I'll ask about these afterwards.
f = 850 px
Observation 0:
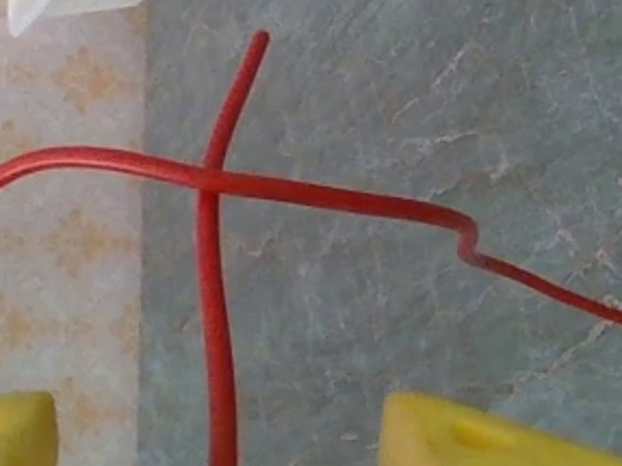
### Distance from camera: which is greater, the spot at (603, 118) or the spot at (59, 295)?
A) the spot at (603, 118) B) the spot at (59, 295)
B

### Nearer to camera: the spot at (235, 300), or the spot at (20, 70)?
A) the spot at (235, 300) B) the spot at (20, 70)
A

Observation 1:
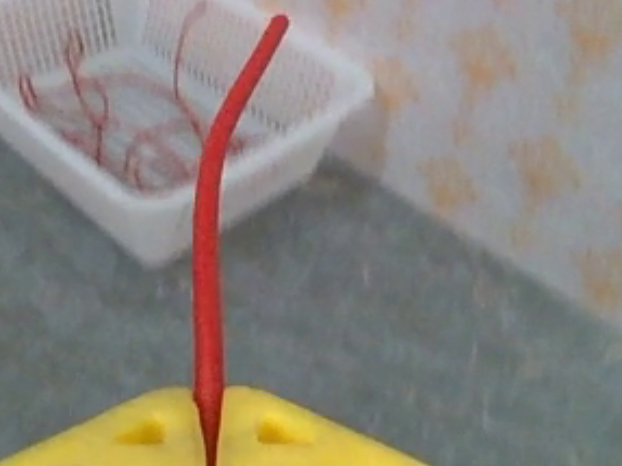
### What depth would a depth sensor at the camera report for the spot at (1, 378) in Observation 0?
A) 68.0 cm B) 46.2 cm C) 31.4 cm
A

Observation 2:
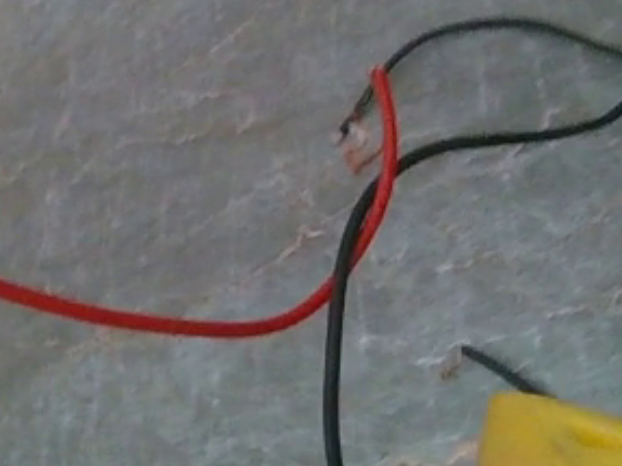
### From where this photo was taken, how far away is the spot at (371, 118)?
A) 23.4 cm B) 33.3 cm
B

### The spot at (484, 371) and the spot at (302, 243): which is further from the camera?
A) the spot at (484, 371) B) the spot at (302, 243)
B

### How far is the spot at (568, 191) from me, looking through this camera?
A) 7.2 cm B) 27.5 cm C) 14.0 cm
B

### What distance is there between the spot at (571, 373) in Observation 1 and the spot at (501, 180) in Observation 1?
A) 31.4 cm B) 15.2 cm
B

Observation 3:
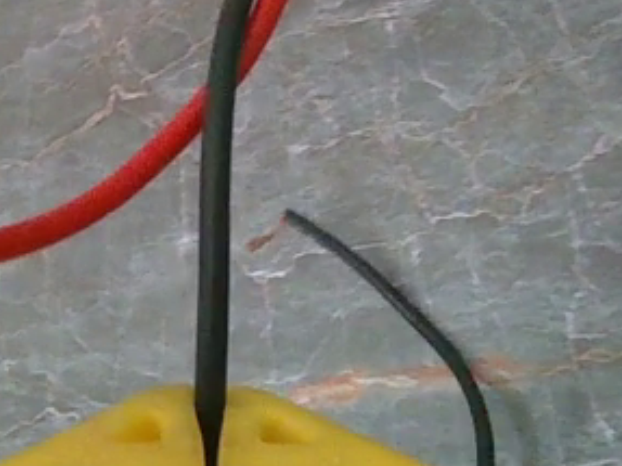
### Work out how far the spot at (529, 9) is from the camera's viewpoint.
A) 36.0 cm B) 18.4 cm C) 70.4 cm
B

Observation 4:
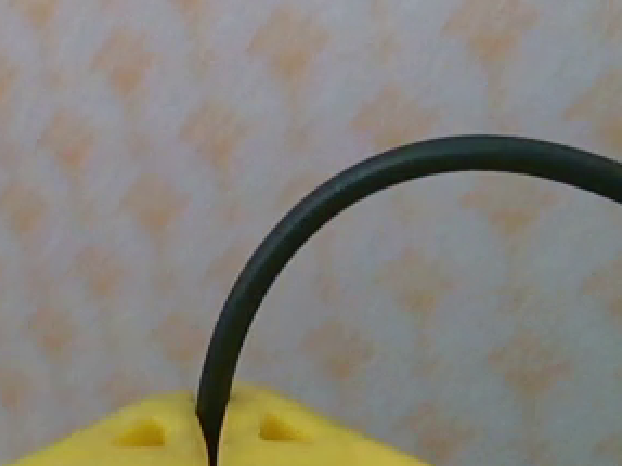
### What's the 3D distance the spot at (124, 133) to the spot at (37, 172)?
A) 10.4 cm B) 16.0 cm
A

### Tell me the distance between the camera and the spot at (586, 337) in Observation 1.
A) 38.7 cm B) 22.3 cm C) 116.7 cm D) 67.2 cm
D

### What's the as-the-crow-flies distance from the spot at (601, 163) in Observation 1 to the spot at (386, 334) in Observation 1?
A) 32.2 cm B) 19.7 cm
B

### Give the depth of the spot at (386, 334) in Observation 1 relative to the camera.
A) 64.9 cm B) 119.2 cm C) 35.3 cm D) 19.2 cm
A

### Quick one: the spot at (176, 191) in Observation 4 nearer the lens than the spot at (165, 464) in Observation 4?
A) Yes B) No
B

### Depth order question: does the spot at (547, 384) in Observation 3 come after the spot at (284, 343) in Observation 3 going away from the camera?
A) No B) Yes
A

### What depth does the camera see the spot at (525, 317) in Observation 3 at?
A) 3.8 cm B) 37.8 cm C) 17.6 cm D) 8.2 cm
C

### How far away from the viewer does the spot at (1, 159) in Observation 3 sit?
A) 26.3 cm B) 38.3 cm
A

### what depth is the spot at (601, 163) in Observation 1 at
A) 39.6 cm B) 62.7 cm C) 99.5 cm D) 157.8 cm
B

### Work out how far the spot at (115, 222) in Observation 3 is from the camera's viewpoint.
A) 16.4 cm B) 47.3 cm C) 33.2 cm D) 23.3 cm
D

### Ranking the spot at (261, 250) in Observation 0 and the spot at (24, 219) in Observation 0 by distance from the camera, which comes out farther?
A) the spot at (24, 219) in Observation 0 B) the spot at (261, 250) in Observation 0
A

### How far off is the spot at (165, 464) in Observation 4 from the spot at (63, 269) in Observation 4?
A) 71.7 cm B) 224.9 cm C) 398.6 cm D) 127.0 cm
A

